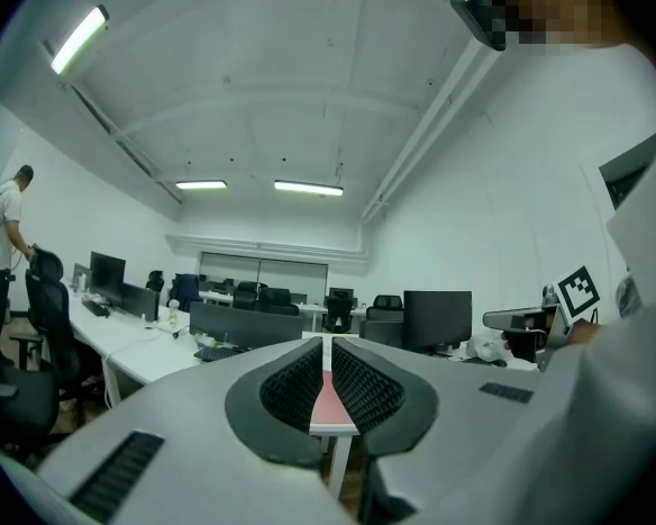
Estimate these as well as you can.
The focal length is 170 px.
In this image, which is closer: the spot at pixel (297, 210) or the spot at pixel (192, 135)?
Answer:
spot at pixel (192, 135)
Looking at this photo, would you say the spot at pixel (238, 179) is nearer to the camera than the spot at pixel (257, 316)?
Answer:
no
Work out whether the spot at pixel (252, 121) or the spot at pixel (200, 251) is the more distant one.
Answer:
spot at pixel (200, 251)
